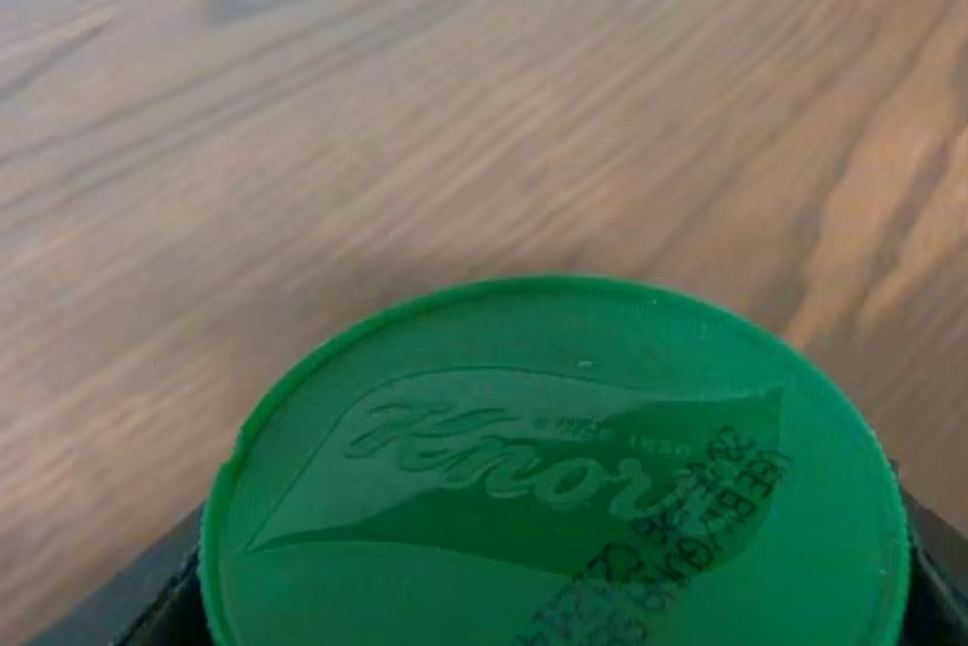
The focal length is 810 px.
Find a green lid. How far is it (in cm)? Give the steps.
Position in the image: (555, 511)
Endpoints: (214, 493), (897, 493)
Size in pixels = 897 - 214 = 683 px
Real size ≈ 6.1 cm
Depth = focal length · real size / size in pixels = 810 · 6.1 / 683 = 7.2 cm
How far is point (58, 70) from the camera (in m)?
0.309
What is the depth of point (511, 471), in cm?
7.3
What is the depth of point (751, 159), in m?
0.250
